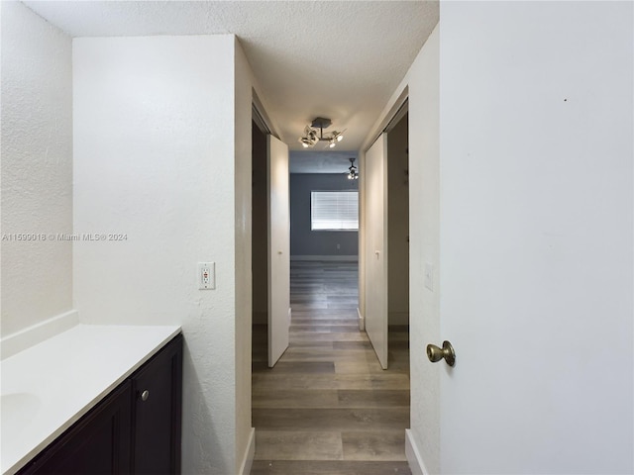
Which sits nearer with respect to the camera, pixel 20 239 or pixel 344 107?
pixel 20 239

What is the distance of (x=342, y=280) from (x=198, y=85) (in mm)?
5234

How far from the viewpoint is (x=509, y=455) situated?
514mm

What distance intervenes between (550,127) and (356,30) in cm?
112

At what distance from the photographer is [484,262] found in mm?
600

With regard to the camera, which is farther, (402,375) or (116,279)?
(402,375)

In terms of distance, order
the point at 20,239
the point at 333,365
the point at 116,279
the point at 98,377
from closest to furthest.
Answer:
the point at 98,377
the point at 20,239
the point at 116,279
the point at 333,365

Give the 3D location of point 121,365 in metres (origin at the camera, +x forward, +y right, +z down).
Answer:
(0.96, -0.69, 0.46)

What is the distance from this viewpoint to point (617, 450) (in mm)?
345

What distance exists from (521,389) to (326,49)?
5.06 ft

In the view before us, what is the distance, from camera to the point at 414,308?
1.54m

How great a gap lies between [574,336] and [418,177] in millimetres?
1151

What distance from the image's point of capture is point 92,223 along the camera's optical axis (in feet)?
4.19

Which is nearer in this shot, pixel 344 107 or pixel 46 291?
pixel 46 291

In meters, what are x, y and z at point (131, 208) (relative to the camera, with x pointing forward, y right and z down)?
(1.27, -0.87, -0.14)

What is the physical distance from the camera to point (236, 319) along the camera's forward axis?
4.26 ft

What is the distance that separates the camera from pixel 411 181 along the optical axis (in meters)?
1.58

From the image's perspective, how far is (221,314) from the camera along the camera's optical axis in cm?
128

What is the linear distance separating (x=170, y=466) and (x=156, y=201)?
1.19 m

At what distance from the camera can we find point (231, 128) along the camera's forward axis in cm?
125

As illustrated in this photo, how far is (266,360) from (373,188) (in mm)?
2023

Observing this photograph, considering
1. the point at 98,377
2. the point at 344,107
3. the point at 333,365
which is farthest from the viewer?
the point at 333,365

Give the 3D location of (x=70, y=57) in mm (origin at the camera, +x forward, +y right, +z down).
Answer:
(1254, -1135, -829)
